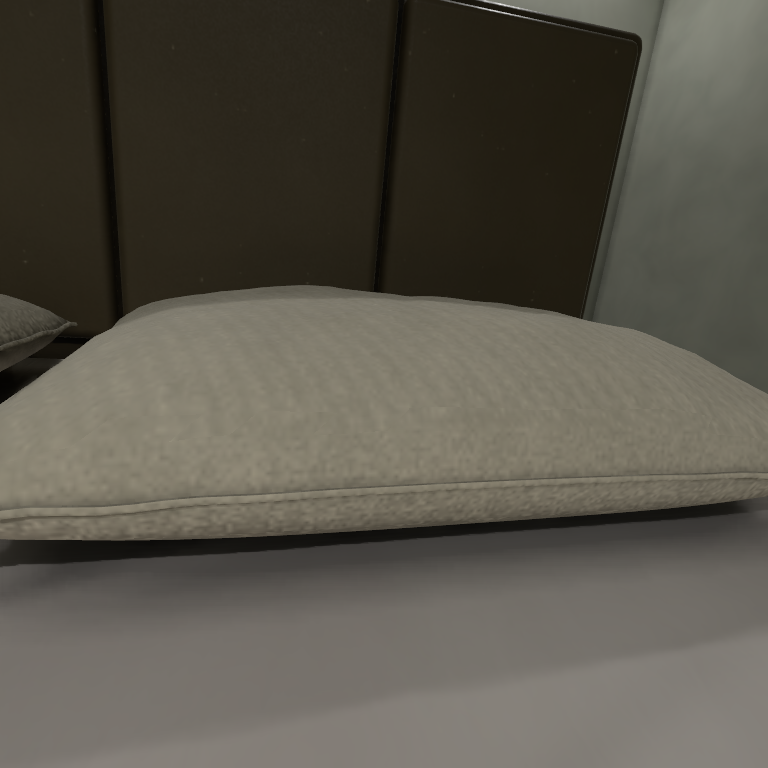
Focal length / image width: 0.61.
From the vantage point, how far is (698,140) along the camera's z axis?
205.9 cm

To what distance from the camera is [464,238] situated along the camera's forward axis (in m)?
0.718

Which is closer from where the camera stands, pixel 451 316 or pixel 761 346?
pixel 451 316

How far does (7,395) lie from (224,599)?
1.368 feet

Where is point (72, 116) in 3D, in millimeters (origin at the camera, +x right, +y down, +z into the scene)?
(-377, -323, 577)

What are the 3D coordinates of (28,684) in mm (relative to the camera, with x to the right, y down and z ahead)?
(-156, 132, 209)

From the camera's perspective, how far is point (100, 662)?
8.77 inches

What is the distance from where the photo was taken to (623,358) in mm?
359

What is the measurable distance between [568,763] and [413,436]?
160 mm

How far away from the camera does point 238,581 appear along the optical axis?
281 mm

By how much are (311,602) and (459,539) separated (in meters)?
0.120

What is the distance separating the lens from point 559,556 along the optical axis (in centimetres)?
33.5

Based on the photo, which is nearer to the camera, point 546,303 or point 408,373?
point 408,373

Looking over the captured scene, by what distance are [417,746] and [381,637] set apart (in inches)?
2.25

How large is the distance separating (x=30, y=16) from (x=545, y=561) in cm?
77.3

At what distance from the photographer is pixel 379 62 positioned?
0.624 meters

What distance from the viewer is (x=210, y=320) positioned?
0.323 meters

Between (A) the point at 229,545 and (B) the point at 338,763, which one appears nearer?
(B) the point at 338,763

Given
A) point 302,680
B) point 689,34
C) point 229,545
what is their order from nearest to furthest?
1. point 302,680
2. point 229,545
3. point 689,34

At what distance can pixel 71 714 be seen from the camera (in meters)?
0.199

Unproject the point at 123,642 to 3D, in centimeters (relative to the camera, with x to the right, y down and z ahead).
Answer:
(-12.8, 12.7, 23.4)

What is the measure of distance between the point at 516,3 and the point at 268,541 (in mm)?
2667

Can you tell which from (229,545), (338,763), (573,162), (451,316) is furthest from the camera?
(573,162)
